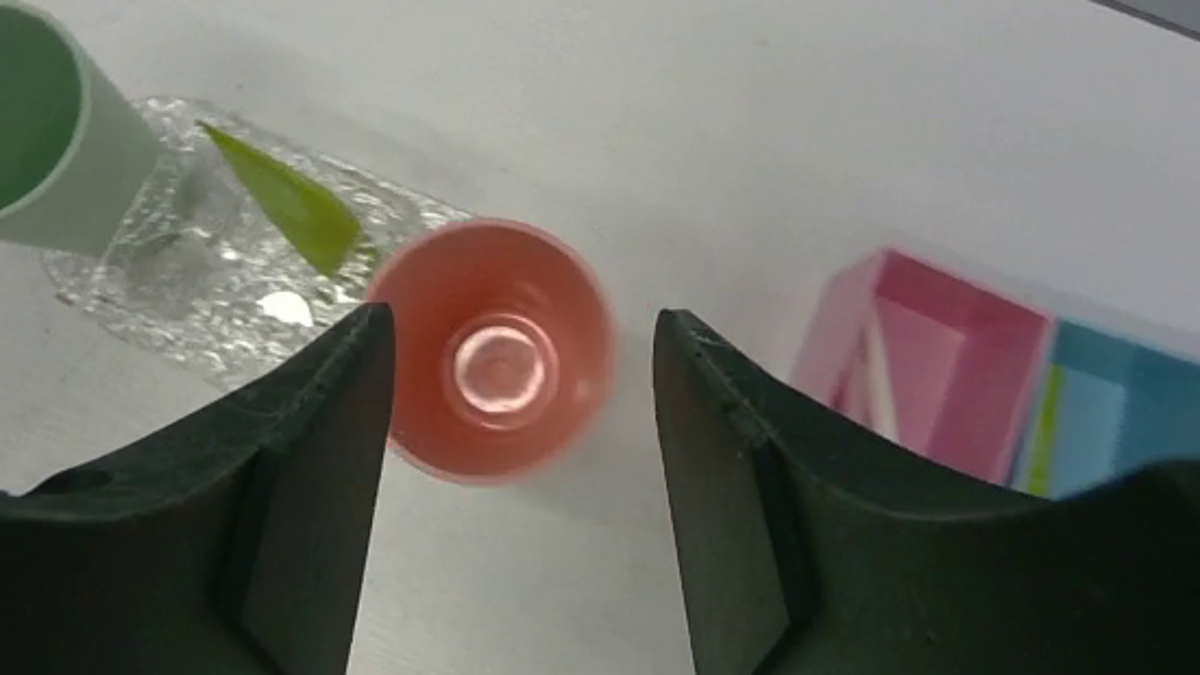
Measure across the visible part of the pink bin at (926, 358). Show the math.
Actual size ≈ 9.2 cm
Opposite edges: (818, 312), (1029, 405)
Size in pixels = √((1029 - 818)² + (405 - 312)²) = 231 px
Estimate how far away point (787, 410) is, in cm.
9.5
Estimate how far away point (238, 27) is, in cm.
44.9
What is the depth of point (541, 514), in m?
0.395
